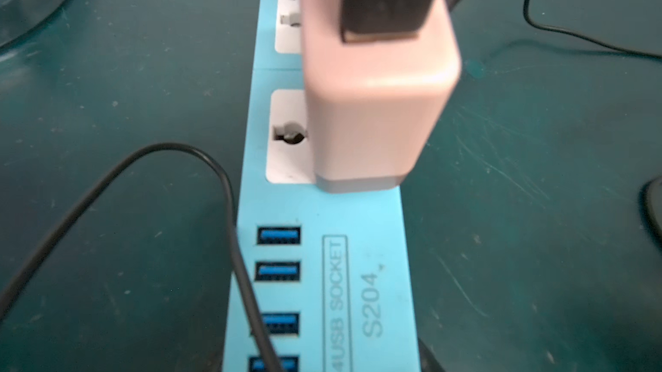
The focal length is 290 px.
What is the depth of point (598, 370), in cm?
9.9
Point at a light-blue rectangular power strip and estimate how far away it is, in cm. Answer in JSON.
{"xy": [350, 354], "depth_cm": 7.0}
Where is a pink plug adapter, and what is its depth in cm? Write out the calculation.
Location: (379, 85)
Edges: (303, 66), (459, 57)
Size in the image = sqrt((459 - 303)^2 + (66 - 57)^2) = 156 px
Actual size ≈ 2.8 cm
Depth = focal length * actual size / size in the image = 290 * 2.8 / 156 = 5.2 cm
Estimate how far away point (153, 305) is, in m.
0.096
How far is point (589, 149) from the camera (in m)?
0.139
